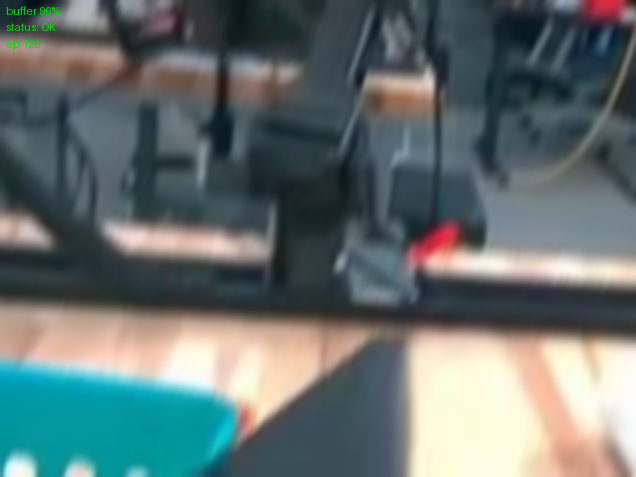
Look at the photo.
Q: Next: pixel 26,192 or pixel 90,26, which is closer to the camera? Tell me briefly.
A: Pixel 26,192 is closer.
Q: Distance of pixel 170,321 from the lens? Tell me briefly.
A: That's 76.3cm.
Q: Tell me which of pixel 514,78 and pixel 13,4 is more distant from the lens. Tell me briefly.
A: Pixel 514,78 sits farther back.
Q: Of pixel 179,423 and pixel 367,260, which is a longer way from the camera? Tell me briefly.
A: Pixel 367,260, I'd say.
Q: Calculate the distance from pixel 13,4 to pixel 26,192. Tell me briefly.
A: Around 149.6cm.
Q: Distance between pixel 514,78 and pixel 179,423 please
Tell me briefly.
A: Estimated: 454.8cm.
